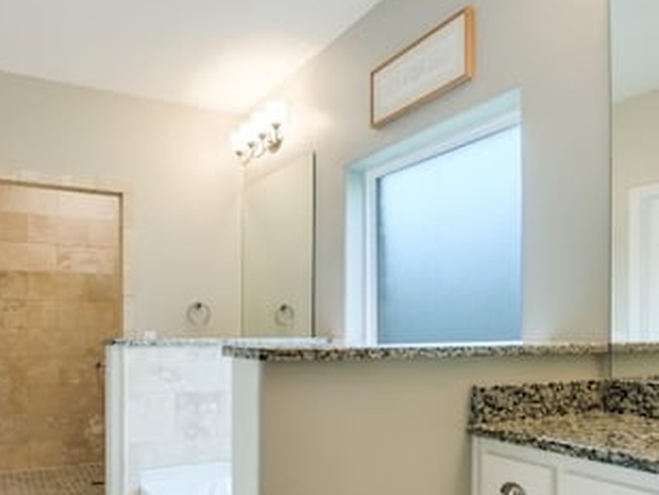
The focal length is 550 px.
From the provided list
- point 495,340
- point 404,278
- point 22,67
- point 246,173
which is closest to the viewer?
point 495,340

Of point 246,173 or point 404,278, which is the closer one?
point 404,278

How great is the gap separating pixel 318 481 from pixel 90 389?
156 inches

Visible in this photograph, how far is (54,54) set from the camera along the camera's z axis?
10.8 ft

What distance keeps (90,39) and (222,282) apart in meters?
1.69

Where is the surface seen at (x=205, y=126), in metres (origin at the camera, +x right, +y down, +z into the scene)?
(-0.89, -0.82, 4.06)

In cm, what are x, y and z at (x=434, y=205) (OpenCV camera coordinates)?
(49, -17, 268)

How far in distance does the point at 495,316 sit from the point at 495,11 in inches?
45.6

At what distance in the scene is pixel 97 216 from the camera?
190 inches

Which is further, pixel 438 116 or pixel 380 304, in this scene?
pixel 380 304

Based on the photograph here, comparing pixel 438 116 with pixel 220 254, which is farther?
pixel 220 254

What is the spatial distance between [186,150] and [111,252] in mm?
1451

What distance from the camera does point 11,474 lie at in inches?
161

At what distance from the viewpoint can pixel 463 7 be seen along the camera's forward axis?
2364 millimetres

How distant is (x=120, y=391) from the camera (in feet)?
7.81

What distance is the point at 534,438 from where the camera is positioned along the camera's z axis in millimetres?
1228

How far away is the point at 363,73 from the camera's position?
9.68ft

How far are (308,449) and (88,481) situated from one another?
11.5 ft

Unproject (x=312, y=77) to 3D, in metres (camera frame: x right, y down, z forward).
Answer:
(-0.11, -0.95, 3.38)

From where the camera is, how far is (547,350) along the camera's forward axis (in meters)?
1.52

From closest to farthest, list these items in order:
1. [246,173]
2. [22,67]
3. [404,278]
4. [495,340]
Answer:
1. [495,340]
2. [404,278]
3. [22,67]
4. [246,173]

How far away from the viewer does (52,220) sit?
464 cm

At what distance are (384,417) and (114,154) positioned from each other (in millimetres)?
3062
